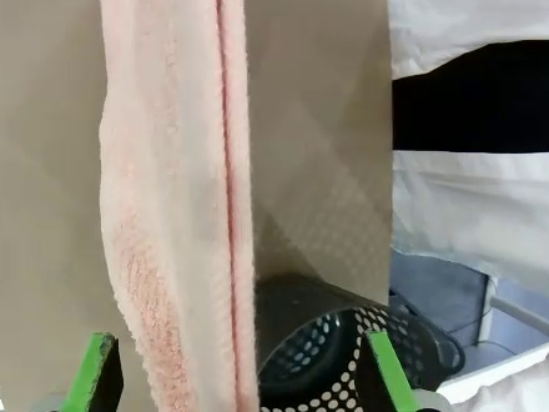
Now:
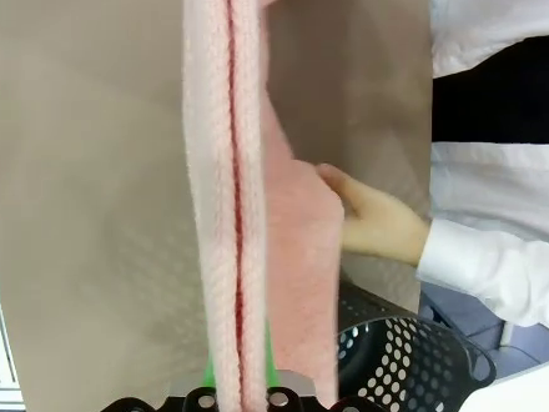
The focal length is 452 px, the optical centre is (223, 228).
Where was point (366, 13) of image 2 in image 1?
[326, 16]
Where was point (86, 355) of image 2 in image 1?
[63, 359]
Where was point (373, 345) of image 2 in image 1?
[344, 339]
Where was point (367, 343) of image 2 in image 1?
[338, 338]
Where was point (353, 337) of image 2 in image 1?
[325, 333]
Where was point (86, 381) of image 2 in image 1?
[64, 385]
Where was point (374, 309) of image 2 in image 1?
[341, 300]
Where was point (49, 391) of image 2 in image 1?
[28, 396]
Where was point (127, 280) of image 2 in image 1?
[100, 284]
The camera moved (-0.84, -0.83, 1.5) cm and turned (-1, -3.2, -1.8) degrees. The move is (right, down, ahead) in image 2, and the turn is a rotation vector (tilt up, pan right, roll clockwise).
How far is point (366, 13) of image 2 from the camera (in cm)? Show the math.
Same point in image 1: (326, 16)
Lens distortion: too large to triangulate
Depth ~ 52.2 cm
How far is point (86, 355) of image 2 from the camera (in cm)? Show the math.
Same point in image 1: (63, 359)
Lens distortion: too large to triangulate
Depth ~ 57.3 cm
